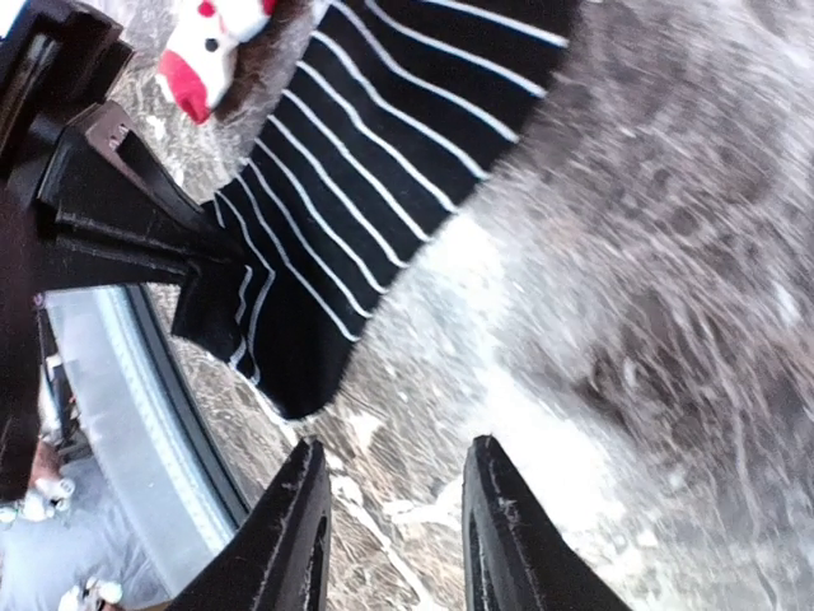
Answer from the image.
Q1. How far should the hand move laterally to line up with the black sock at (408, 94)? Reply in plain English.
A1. It's 0.2 cm to the right.

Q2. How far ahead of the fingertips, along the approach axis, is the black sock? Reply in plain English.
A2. Roughly 7.2 cm ahead of the tips.

